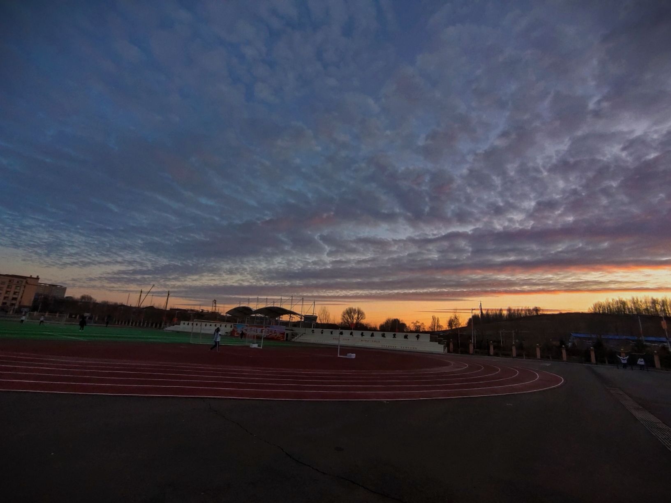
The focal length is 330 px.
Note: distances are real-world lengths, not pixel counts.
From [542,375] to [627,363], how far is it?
26740 millimetres

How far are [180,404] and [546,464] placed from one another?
7607 mm

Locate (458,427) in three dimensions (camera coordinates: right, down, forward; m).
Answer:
(2.74, 3.93, 7.30)

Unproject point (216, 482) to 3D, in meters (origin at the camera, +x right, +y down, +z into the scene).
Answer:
(-1.49, 2.88, 4.09)

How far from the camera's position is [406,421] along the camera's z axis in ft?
24.5

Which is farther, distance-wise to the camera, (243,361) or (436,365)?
(436,365)

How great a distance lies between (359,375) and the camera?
1508 centimetres

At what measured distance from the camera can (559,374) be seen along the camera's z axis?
72.7 feet

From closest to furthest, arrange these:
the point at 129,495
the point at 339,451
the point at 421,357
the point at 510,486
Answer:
the point at 129,495 < the point at 510,486 < the point at 339,451 < the point at 421,357

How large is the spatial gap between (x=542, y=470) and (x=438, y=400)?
535 cm

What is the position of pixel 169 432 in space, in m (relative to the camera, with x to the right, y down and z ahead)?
(-2.95, 3.21, 5.81)

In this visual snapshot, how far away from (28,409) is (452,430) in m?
8.64

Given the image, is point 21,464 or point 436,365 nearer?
point 21,464

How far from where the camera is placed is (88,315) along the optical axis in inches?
2495

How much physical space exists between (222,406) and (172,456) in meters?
3.18

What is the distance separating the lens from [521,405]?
1038 centimetres

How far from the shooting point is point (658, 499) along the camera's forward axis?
4445mm

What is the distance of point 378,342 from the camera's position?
47.2m

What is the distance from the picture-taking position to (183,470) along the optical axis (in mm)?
4367

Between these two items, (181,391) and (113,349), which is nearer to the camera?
(181,391)

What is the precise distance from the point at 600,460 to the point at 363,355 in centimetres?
2397

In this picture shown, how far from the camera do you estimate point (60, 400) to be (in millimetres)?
7387

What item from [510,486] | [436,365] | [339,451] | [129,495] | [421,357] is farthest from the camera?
[421,357]
